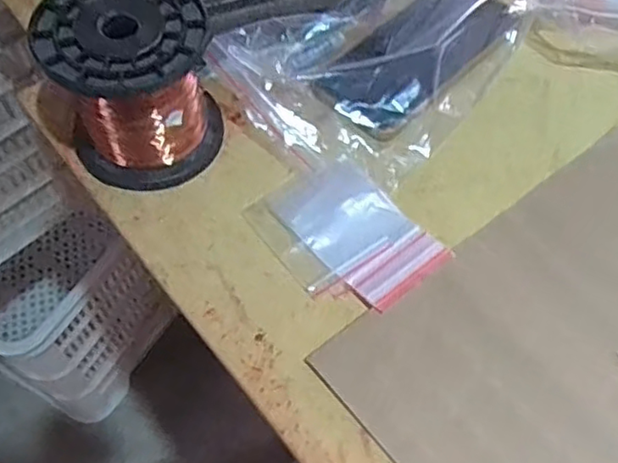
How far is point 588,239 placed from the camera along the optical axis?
405mm

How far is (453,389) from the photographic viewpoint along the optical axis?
0.349 metres

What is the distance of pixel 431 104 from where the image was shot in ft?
1.484

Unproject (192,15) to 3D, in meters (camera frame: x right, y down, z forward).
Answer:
(-0.066, -0.122, 0.394)

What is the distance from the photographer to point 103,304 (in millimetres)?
955

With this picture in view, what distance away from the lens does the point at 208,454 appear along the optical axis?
106.3cm

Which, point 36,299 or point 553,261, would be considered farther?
point 36,299

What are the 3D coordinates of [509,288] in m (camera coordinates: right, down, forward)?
(0.121, 0.035, 0.384)

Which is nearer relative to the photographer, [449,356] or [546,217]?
[449,356]

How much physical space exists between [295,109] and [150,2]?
104mm

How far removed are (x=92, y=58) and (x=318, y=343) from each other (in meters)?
0.201

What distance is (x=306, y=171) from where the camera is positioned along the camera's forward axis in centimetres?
43.3

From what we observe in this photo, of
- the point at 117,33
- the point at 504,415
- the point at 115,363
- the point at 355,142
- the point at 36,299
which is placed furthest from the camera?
the point at 36,299

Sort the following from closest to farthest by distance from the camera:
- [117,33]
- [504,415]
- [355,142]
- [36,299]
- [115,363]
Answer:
[504,415] < [117,33] < [355,142] < [115,363] < [36,299]

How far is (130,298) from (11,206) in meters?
0.244

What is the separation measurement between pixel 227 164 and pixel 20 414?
0.860 metres

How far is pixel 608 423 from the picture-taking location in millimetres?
340

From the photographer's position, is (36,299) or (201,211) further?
(36,299)

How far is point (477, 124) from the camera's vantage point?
0.457m

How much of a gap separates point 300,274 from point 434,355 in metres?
0.094

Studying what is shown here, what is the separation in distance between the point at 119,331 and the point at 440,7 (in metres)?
0.735

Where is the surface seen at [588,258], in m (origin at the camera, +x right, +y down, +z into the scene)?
(0.174, 0.017, 0.397)

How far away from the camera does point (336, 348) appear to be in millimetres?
364
